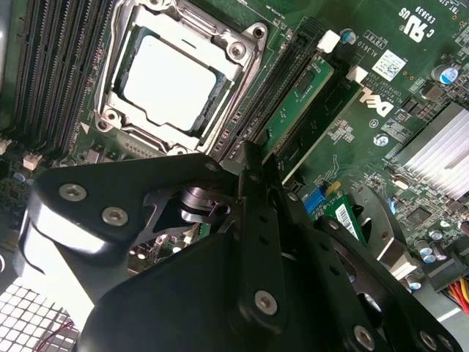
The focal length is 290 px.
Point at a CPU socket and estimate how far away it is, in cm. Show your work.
Pixel: (179, 71)
Edges: (106, 57), (243, 96)
Apparent size = √((243 - 106)² + (96 - 57)²) = 142 px
Actual size ≈ 7.8 cm
Depth = focal length · actual size / apparent size = 290 · 7.8 / 142 = 15.9 cm
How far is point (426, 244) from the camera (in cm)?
20.0
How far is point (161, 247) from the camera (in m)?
0.232
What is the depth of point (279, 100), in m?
0.162
